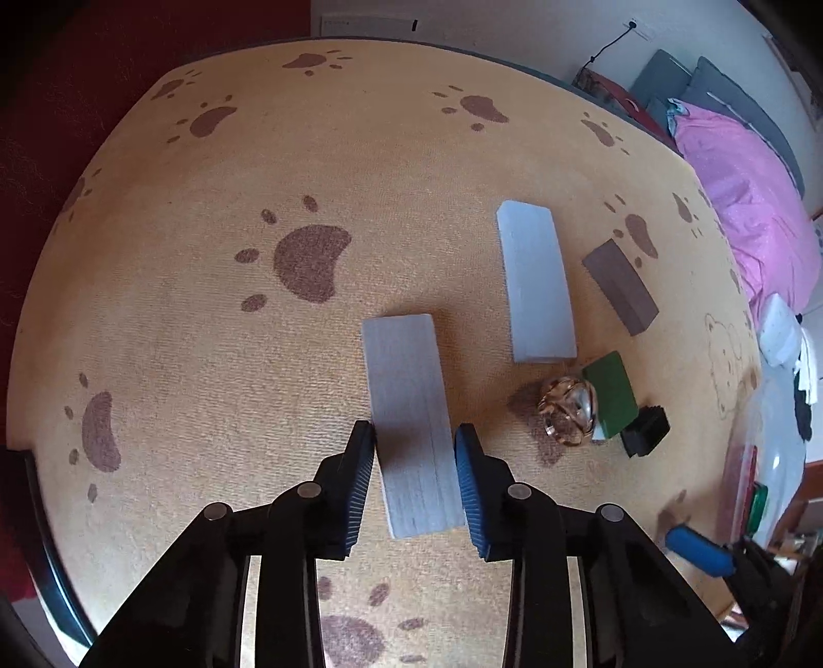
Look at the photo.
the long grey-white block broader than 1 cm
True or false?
true
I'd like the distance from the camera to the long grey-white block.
about 12.0 cm
